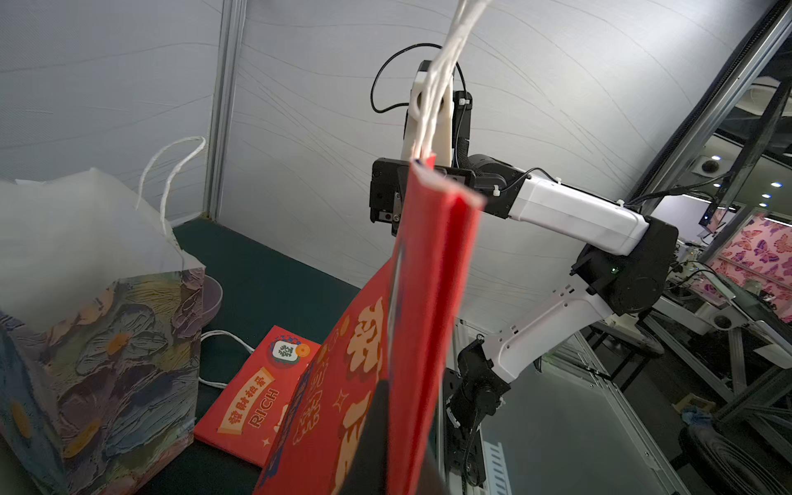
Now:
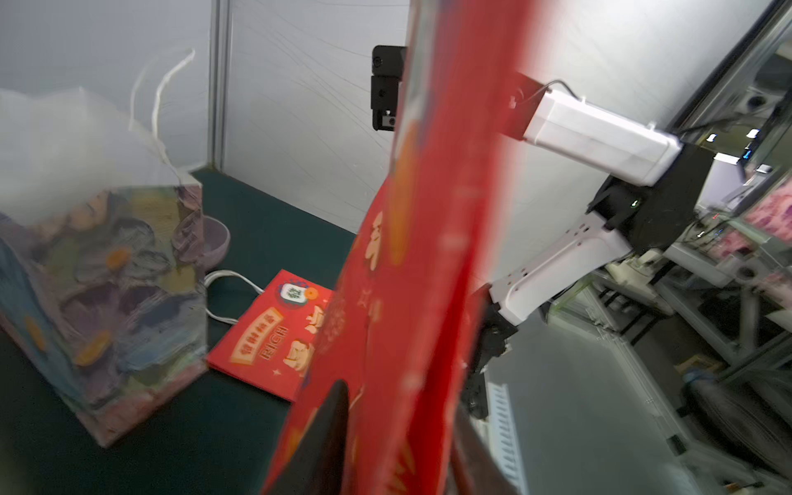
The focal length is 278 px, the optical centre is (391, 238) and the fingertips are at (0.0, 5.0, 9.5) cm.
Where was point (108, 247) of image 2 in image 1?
[110, 334]
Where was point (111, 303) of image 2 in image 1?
[106, 389]
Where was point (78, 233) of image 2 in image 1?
[84, 327]
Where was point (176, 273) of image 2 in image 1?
[173, 351]
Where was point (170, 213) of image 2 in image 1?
[172, 295]
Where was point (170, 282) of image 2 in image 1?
[166, 360]
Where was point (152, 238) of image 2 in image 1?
[153, 320]
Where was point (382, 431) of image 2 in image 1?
out of view
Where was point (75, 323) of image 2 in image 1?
[70, 416]
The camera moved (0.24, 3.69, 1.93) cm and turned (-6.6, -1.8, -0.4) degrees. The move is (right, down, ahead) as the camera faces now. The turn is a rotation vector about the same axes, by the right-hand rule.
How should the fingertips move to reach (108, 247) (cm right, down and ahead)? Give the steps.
Same point in image 1: (110, 334)
Lens distortion: small, but non-square pixels can throw off triangulation
Depth by eye: about 20.7 cm
Right of the camera = (x - centre x) * depth / focal length = (108 - 391) * 20.7 / 278 = -21.1 cm
Down from the camera = (y - centre y) * depth / focal length = (247 - 238) * 20.7 / 278 = 0.7 cm
Offset = (right, down, depth) - fingertips = (-21.1, 0.7, 20.7) - (0.0, 5.0, 9.5) = (-21.1, -4.3, 11.2) cm
Between the fingers? no
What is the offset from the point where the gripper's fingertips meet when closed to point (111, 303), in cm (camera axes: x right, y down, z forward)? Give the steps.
Same point in image 1: (106, 389)
Lens distortion: small, but non-square pixels can throw off triangulation
Depth by eye: about 22.2 cm
Right of the camera: about -22.5 cm
Down from the camera: about 4.9 cm
Offset = (right, down, depth) - fingertips = (-22.5, 4.9, 22.2) - (0.0, 5.0, 9.5) = (-22.5, -0.1, 12.7) cm
Between the fingers? no
